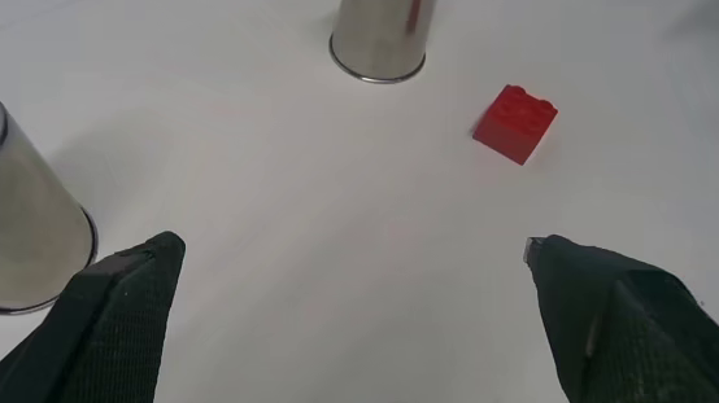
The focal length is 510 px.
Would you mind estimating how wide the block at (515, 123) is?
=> 3.2 cm
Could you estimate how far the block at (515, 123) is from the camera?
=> 26.5 cm
